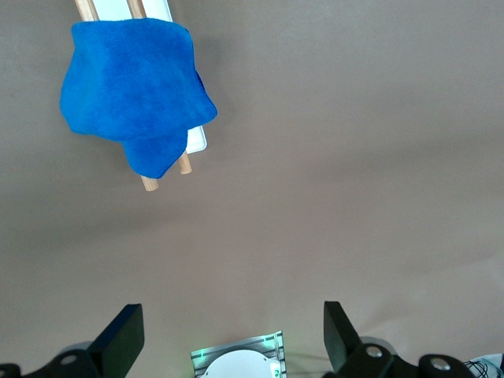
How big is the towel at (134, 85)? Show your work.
Actual size: about 14.9 cm
Edge pixels: (100, 137), (175, 23)
Size in pixels = sqrt((175 - 100)^2 + (137 - 23)^2) = 136 px
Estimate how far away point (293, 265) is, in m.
0.59
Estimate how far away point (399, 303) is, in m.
0.69
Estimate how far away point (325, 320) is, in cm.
14.2
